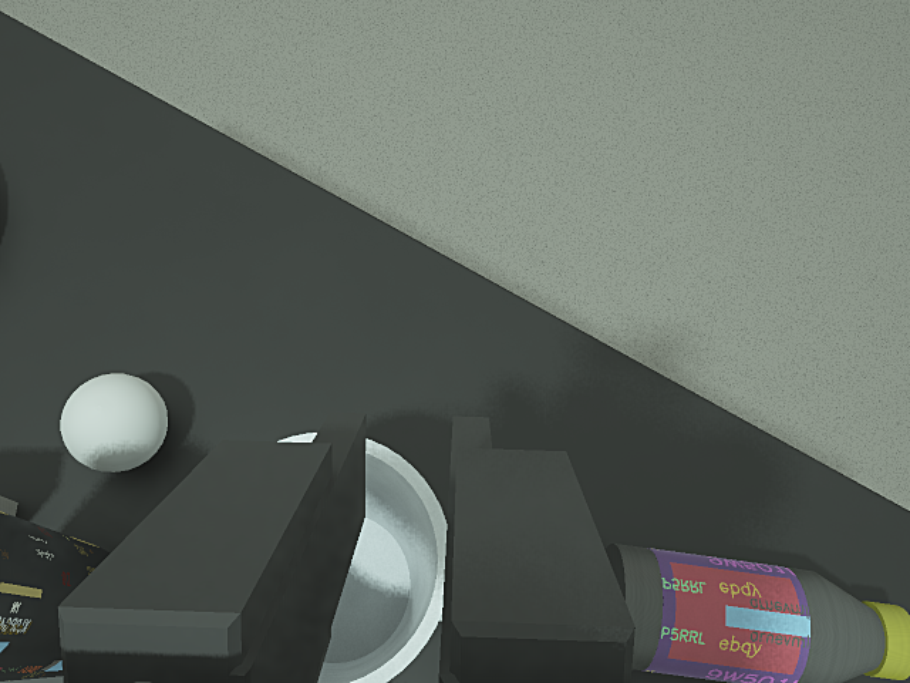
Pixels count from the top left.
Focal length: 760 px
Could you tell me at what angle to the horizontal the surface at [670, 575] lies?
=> 29 degrees
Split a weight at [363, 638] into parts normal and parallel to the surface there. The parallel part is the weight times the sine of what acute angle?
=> 0 degrees
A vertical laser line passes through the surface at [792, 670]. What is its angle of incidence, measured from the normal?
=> 47 degrees
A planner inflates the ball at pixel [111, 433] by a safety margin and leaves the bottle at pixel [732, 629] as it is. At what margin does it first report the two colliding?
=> 20 centimeters
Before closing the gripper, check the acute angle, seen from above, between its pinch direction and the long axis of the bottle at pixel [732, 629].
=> 5 degrees
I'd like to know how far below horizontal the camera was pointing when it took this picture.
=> 68 degrees
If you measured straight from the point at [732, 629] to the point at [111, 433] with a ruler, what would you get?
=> 26 centimeters
